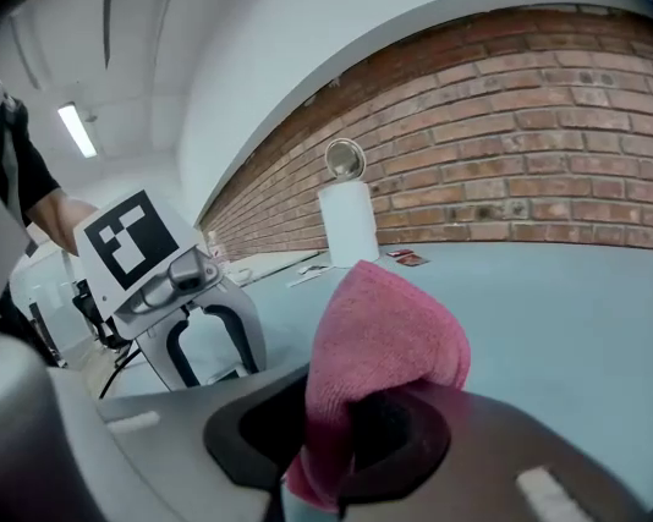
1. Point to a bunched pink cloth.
385,346
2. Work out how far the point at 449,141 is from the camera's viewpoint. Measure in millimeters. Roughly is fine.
416 mm.
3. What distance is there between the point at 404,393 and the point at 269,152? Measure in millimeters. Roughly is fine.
1237 mm.
